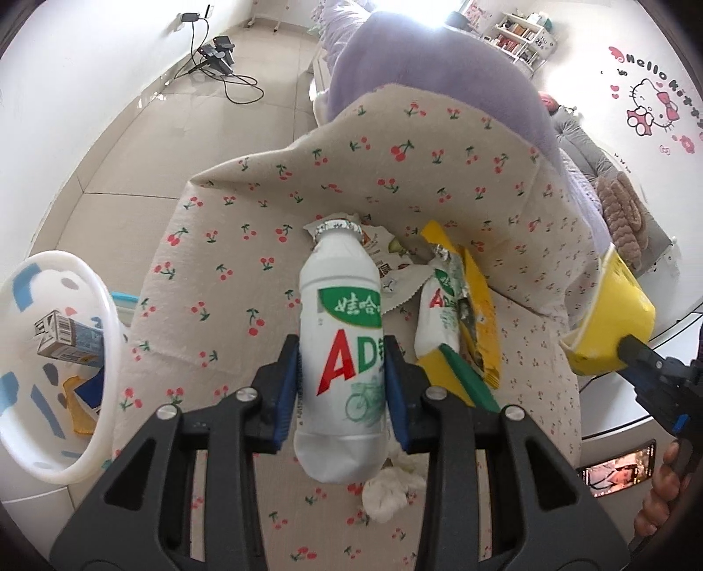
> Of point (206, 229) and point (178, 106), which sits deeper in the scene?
point (178, 106)
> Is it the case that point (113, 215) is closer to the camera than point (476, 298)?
no
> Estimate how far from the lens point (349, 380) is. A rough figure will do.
4 inches
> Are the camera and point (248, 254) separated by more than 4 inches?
yes
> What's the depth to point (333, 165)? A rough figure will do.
8 inches
